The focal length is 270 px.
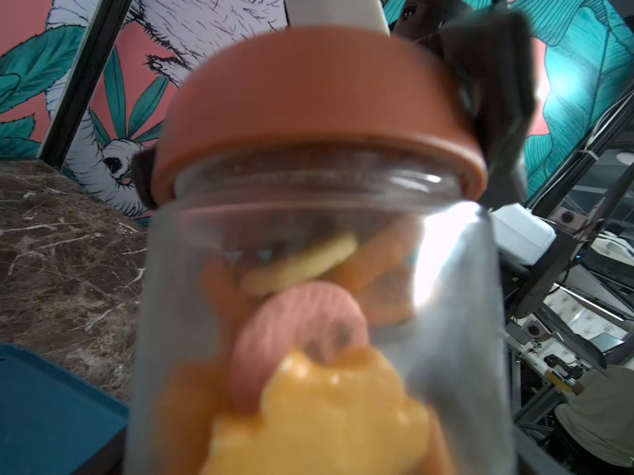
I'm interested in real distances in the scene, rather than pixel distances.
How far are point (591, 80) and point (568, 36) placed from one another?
0.109 metres

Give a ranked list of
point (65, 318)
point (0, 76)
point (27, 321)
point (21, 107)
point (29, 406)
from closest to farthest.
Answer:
1. point (29, 406)
2. point (27, 321)
3. point (65, 318)
4. point (0, 76)
5. point (21, 107)

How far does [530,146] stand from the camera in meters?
0.631

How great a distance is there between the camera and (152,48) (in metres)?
0.571

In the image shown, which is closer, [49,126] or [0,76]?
[0,76]

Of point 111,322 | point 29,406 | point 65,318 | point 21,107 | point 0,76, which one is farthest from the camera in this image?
point 21,107

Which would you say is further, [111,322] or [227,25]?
[227,25]

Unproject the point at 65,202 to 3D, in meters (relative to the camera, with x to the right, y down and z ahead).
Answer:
(-0.491, -0.065, 0.516)

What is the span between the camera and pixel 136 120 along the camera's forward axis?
610 mm

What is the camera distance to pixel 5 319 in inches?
12.09

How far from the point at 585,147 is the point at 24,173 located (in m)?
1.203

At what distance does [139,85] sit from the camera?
0.590m

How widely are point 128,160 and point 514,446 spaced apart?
0.784 meters

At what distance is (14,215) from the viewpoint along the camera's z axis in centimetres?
42.0

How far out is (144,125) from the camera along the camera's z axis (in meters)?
0.612

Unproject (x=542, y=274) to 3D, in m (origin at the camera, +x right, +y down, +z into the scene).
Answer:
(0.289, 0.044, 0.344)

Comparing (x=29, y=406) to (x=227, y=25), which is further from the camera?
(x=227, y=25)

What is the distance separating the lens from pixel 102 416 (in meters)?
0.286

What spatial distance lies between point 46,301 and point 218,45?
538 millimetres

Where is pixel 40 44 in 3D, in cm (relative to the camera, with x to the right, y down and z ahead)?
(-52.0, -34.0, 48.8)

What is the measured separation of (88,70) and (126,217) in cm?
31.2

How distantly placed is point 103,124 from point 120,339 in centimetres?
50.2

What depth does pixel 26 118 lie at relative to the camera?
21.01 inches
